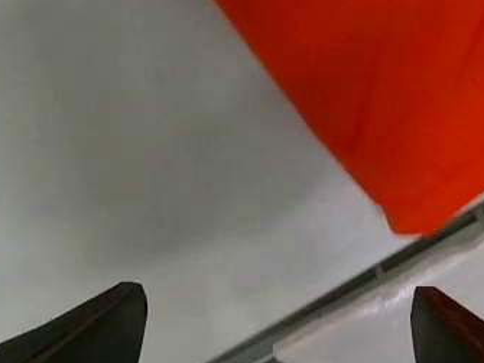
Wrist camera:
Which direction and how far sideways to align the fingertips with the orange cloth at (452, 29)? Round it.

5 centimeters right.

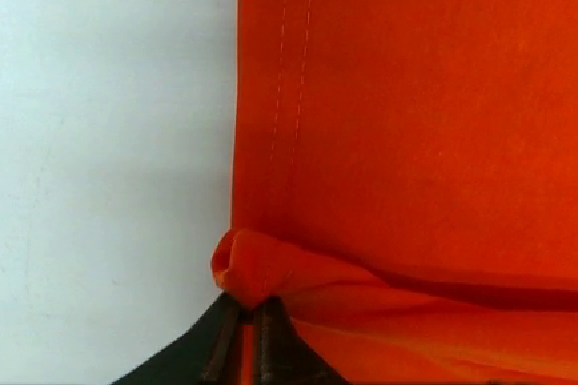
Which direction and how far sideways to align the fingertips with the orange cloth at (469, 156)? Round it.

6 centimeters right.

